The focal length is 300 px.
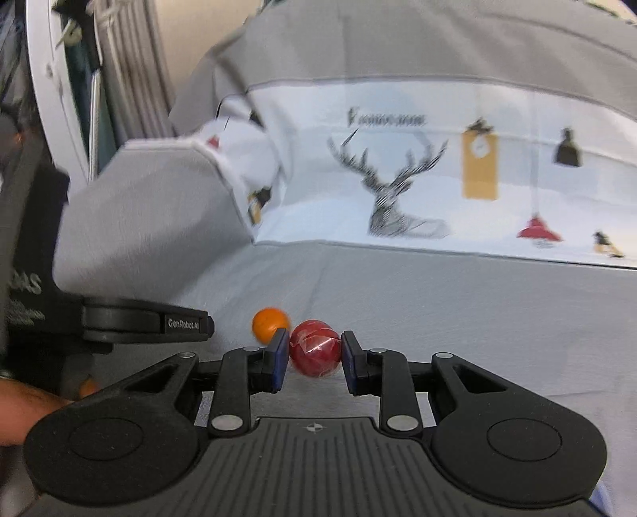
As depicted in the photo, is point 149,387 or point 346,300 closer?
point 149,387

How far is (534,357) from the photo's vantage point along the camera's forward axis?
0.748 feet

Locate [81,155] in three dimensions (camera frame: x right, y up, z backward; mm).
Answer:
(-719, 345, -649)

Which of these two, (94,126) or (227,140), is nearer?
(227,140)

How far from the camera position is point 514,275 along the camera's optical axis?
322 mm

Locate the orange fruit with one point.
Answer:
(270, 321)

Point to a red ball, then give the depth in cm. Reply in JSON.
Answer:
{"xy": [315, 354], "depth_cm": 12.6}

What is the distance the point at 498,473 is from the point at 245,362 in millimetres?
77

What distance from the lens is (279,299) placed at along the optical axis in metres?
0.354

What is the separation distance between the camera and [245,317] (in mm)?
337

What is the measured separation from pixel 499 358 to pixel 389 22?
1.731 feet

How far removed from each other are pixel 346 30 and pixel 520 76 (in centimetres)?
31.0

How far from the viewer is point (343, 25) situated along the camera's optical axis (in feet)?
1.300

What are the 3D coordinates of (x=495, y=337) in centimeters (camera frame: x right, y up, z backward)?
(18.4, -7.2, -26.0)

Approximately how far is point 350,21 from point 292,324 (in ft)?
1.677

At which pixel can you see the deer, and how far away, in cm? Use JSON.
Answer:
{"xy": [392, 195], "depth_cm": 47.1}

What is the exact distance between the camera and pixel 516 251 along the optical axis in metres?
0.355

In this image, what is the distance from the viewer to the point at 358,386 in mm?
96

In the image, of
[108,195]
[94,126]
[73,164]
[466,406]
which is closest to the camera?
[466,406]

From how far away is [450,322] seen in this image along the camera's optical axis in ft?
0.946
